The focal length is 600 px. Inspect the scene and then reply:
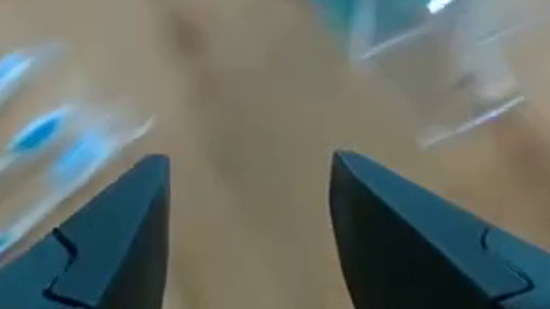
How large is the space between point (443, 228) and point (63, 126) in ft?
0.835

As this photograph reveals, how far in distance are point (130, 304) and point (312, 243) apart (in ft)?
0.673

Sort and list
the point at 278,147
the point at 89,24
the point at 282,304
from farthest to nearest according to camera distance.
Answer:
the point at 89,24, the point at 278,147, the point at 282,304

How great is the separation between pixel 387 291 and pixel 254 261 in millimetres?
186

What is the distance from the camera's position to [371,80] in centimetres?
30.8

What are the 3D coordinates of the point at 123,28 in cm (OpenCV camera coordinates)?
(-8.5, -7.0, 32.6)

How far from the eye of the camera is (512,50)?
1.024ft

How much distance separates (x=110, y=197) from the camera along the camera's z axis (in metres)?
0.084

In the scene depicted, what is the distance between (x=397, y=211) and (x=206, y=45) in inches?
9.84

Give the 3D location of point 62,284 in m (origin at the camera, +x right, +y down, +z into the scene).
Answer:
(-0.022, 0.013, 0.061)

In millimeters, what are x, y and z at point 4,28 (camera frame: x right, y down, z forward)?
(-156, -72, 327)

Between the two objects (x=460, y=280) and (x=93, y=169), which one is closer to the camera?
(x=460, y=280)

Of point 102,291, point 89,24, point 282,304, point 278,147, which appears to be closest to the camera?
point 102,291

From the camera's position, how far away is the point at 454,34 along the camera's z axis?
1.041 feet

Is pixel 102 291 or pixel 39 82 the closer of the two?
pixel 102 291

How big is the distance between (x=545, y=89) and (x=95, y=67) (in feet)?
0.741

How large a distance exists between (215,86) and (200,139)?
31mm

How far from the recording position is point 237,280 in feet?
0.874

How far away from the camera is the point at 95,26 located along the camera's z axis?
327 mm

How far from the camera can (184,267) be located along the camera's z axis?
0.269m

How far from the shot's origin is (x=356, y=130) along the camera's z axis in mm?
296

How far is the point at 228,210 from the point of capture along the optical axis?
11.01 inches

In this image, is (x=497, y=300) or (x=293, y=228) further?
(x=293, y=228)
